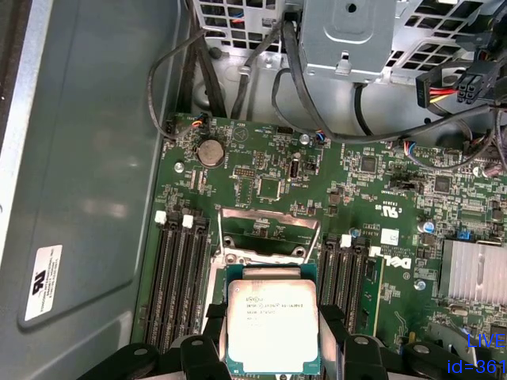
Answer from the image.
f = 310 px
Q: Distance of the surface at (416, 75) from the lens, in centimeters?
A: Close to 25.8 cm.
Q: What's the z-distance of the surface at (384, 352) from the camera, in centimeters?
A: Approximately 10.1 cm.
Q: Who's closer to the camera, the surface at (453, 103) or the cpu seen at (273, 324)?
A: Should be the cpu seen at (273, 324).
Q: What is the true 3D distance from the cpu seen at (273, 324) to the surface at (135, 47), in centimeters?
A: 17.4 cm
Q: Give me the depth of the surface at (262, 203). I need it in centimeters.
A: Maybe 24.3 cm.
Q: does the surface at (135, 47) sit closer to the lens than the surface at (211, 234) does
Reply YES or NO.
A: YES
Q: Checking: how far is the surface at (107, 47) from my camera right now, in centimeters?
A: I'd estimate 15.8 cm.
